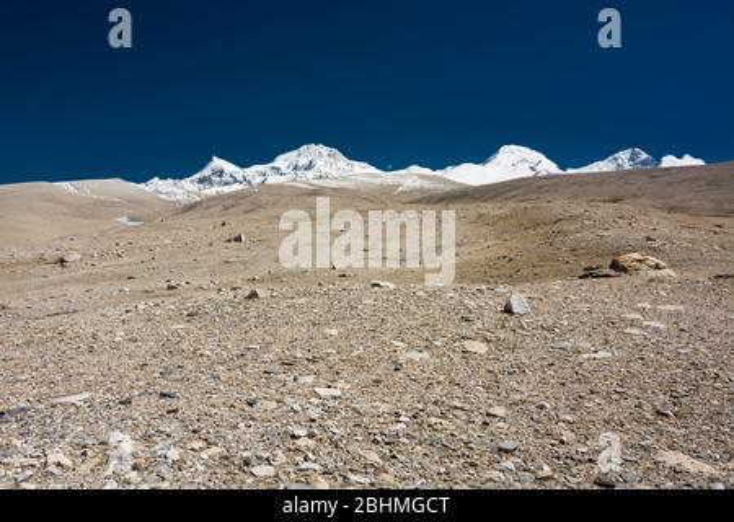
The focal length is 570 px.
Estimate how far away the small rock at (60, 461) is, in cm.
514.8
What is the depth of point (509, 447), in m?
5.68
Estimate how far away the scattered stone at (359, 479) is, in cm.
505.1
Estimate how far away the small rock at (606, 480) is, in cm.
512.1
